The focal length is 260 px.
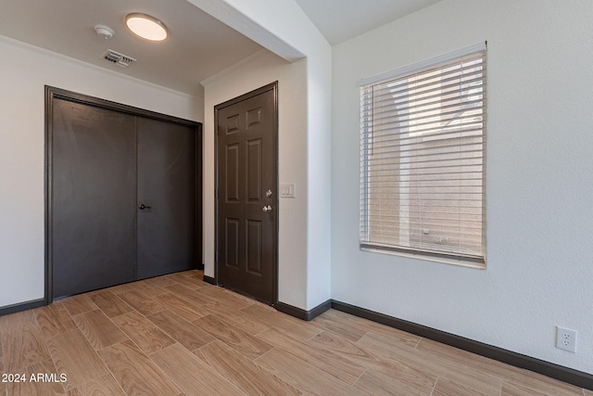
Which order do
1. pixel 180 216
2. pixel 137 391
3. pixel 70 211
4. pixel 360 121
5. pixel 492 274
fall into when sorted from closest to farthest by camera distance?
pixel 137 391
pixel 492 274
pixel 360 121
pixel 70 211
pixel 180 216

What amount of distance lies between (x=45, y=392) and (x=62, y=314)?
117cm

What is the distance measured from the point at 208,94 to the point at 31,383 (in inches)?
115

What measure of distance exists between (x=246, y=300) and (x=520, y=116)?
2641 mm

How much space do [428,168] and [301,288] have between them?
1.41 meters

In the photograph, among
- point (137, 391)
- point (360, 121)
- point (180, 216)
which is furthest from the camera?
point (180, 216)

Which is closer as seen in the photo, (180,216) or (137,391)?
(137,391)

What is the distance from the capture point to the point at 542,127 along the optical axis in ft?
5.07

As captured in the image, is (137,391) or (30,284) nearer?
(137,391)

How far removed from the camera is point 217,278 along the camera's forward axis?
10.1ft

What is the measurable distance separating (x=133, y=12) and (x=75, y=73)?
4.18 ft

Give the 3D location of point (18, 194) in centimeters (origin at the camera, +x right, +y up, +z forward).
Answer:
(-253, 3, 239)

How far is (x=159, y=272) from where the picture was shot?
11.3 ft

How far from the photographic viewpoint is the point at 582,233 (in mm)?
1450

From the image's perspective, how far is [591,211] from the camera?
1.43 meters

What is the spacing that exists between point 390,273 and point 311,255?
0.66 m

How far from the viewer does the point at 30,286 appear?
96.7 inches

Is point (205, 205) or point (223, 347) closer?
point (223, 347)

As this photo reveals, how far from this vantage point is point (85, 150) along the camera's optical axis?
2.84 m

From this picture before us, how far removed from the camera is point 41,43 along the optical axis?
2408mm

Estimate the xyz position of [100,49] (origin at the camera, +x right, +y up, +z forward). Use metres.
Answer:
(-1.89, 1.43, 2.53)

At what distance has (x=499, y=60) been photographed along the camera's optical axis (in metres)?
1.67

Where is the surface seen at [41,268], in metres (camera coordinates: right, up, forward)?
(-2.46, -0.68, 2.53)
